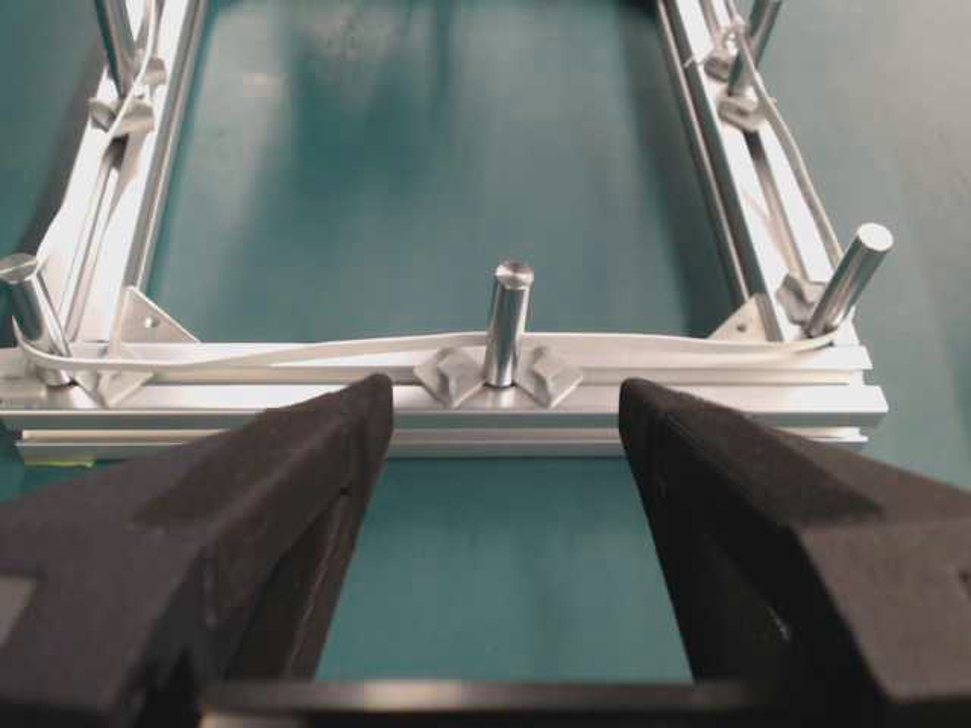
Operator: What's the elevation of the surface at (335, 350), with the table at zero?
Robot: 3.3 centimeters
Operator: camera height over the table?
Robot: 30.0 centimeters
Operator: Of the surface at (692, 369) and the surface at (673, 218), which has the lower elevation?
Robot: The surface at (673, 218)
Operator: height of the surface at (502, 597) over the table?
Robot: 0.0 centimeters
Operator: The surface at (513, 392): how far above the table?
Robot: 3.0 centimeters
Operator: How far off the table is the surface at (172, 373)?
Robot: 2.8 centimeters
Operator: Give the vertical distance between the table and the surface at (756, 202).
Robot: 2.8 centimeters
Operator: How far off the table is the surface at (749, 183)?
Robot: 2.8 centimeters
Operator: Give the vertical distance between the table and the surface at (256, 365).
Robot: 3.1 centimeters
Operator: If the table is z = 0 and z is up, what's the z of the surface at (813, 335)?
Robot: 3.1 centimeters
